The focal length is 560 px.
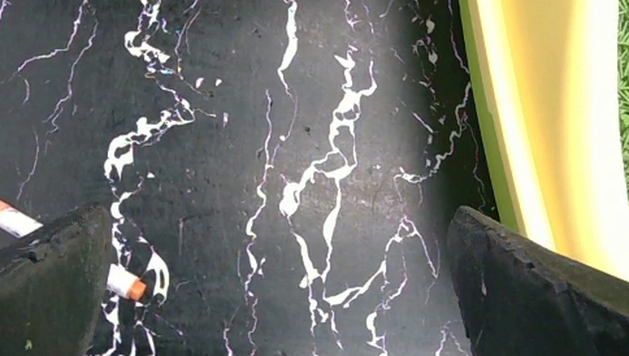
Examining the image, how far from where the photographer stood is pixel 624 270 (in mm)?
250

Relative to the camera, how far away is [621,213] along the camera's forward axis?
0.250 meters

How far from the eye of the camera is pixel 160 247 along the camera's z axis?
328 mm

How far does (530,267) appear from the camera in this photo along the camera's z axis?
0.346 ft

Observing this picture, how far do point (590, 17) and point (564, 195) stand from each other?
0.078 m

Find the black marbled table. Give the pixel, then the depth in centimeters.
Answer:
[241,96], 34.7 centimeters

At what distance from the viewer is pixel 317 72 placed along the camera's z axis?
355 mm

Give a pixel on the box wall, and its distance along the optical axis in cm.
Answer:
[520, 30], 27.0 cm

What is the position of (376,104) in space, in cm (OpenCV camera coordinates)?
(3.9, -4.7, 35.6)

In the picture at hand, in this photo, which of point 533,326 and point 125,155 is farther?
point 125,155

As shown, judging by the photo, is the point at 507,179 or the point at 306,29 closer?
the point at 507,179

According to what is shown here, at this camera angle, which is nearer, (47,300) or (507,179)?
(47,300)

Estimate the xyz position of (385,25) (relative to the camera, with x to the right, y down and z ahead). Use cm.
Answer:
(4.6, -10.0, 36.5)

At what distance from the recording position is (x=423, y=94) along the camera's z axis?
36.0cm

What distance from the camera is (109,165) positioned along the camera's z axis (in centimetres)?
33.2

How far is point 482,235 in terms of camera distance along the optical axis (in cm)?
12.8

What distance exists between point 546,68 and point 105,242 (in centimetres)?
20.5

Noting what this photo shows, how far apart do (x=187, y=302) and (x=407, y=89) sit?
188 millimetres

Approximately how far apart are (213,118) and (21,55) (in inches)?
4.98
